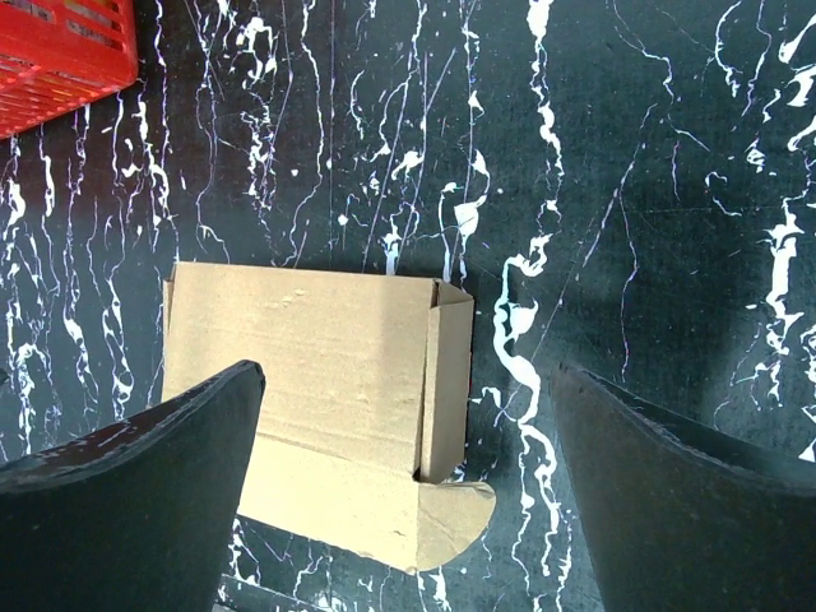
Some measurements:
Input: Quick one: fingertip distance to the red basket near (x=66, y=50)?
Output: about 33.4 cm
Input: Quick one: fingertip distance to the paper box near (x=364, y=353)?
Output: about 9.5 cm
